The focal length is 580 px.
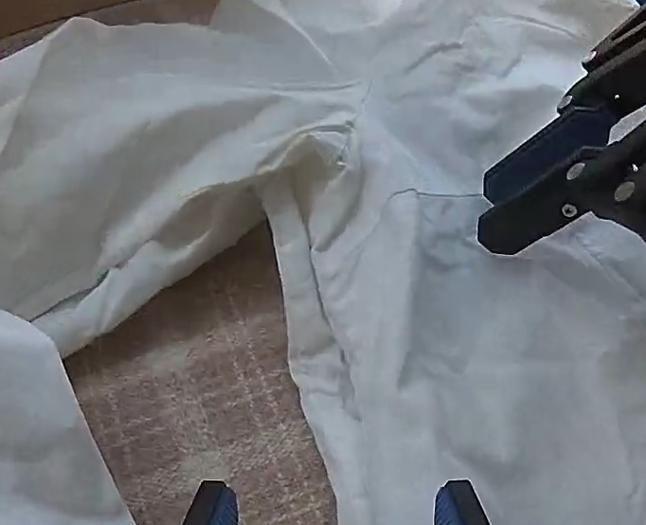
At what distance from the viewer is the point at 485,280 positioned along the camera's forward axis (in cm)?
19.5

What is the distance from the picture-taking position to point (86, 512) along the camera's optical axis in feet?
0.475

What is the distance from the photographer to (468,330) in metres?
0.184

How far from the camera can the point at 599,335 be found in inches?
7.40

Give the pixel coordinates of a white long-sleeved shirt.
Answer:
(536,364)

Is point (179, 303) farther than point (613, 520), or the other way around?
point (179, 303)

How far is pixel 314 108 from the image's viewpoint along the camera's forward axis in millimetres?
224

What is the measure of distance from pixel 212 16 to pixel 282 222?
16.7 cm

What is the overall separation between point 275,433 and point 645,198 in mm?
127

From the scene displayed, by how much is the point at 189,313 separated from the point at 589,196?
0.134m

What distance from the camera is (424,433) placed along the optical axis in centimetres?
16.3

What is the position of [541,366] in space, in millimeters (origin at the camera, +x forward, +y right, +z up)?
(180, 72, -33)

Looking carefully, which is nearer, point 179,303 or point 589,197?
point 589,197

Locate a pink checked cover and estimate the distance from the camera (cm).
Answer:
(195, 383), 18.4 cm

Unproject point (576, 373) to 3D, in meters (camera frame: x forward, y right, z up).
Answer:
(0.180, 0.085, -0.036)

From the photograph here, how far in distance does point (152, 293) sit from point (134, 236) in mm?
21

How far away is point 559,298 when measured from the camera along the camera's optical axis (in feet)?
0.639

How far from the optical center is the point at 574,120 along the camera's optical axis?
0.543 feet
